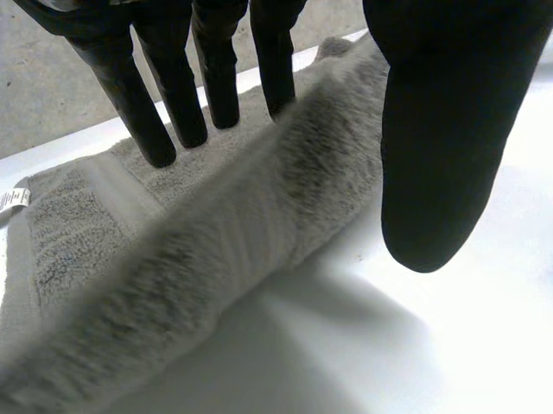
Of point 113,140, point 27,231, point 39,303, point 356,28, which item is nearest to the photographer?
point 39,303

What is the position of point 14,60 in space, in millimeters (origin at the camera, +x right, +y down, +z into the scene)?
(-405, -230, 518)

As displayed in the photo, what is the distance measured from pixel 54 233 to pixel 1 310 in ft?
0.22

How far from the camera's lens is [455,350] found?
0.16m

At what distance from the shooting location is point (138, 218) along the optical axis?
23.2cm

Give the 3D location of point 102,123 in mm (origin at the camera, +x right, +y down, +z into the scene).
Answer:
(-312, -154, 600)

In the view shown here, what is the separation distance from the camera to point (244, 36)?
0.70 meters

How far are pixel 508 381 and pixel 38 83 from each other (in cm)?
68.7

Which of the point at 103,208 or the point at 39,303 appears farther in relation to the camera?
the point at 103,208

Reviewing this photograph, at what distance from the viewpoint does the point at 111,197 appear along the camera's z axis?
262 mm

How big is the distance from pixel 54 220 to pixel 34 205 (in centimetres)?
4.1

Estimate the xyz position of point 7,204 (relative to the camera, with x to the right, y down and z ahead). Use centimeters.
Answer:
(-23.0, -0.4, 28.6)

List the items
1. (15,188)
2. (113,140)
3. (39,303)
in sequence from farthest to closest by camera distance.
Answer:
1. (113,140)
2. (15,188)
3. (39,303)

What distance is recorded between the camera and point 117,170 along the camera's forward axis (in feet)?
1.00

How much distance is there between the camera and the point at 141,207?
0.797ft

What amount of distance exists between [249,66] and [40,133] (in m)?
0.41

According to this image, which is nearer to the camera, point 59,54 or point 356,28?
point 59,54

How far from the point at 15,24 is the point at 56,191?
0.40 meters

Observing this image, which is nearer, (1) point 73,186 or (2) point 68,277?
(2) point 68,277

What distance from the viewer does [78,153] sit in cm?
48.8

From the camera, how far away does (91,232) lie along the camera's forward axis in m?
0.23

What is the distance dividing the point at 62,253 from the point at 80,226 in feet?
0.10

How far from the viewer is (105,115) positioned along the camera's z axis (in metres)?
0.61
